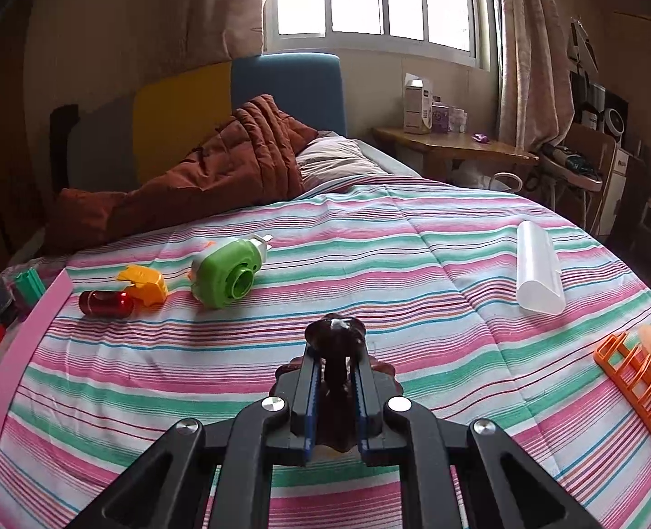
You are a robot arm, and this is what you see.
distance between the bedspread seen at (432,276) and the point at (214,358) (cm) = 20.3
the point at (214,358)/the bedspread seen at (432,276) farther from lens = bedspread seen at (432,276)
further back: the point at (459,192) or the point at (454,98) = point at (454,98)
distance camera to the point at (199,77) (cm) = 73.3
